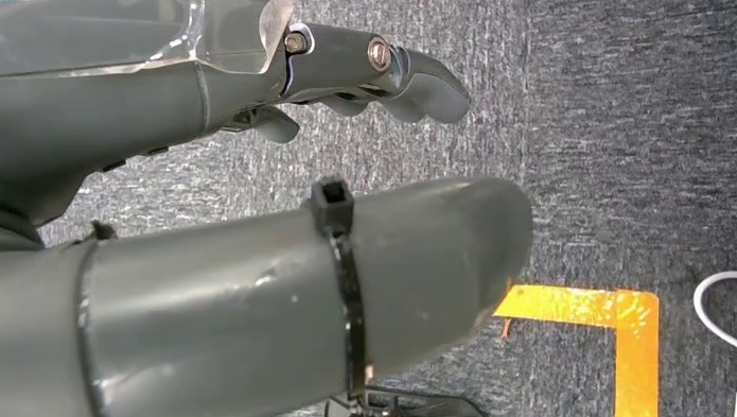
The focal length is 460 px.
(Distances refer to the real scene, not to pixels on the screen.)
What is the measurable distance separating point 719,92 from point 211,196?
746 millimetres

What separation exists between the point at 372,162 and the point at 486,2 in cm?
28.0

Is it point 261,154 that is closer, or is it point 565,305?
point 565,305

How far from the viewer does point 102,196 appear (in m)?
0.901

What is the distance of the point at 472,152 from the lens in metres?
0.654

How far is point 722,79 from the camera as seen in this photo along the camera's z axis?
0.563 metres

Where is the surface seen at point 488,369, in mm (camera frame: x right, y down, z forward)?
(160, 216, 607)

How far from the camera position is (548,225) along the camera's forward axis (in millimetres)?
607

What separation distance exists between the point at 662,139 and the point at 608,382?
305mm

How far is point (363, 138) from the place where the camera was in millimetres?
715

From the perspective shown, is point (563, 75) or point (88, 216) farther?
point (88, 216)

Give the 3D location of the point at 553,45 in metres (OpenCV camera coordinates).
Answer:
(0.248, -0.220, 0.636)

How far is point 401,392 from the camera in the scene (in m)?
0.636

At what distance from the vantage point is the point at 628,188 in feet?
1.907

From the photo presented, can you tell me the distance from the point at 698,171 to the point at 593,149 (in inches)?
4.60

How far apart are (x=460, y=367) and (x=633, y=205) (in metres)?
0.302

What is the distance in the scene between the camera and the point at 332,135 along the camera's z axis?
735 millimetres

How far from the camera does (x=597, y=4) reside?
623mm

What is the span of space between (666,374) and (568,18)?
0.466 metres

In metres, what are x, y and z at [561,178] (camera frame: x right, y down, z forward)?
(0.252, -0.038, 0.609)
